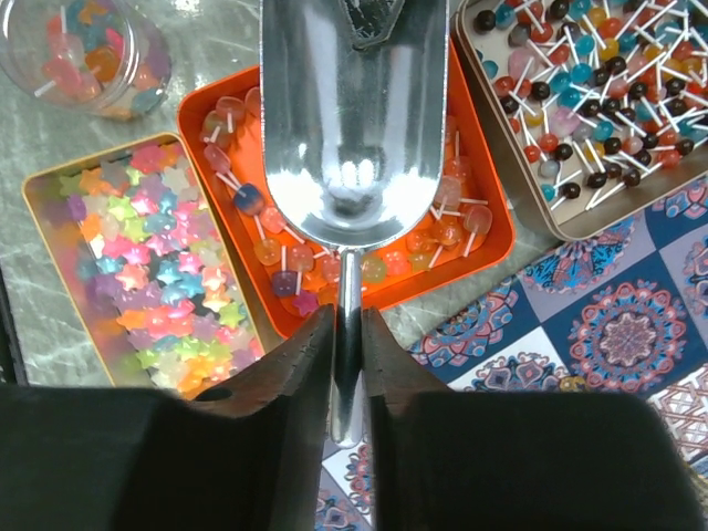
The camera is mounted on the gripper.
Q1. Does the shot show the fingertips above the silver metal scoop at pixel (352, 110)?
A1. No.

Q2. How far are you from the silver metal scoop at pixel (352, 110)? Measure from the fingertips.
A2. That's about 0.071 m.

